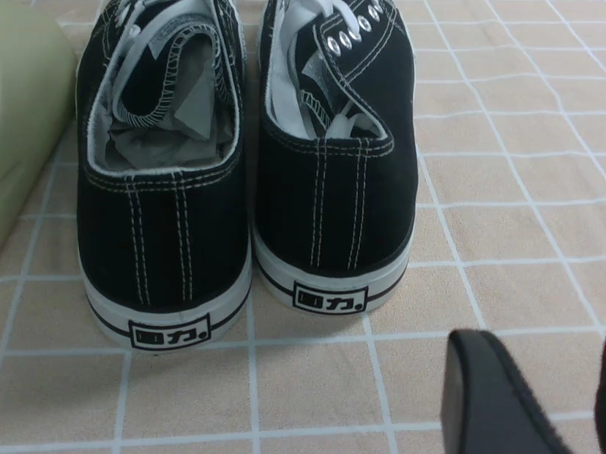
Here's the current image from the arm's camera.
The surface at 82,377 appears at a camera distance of 250mm.
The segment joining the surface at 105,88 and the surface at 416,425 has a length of 174mm.
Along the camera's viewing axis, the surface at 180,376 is 252mm out.
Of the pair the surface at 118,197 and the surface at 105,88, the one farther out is the surface at 105,88.
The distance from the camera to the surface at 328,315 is 276mm.
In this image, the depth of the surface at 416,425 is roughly 242mm.
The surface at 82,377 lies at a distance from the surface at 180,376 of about 37mm.
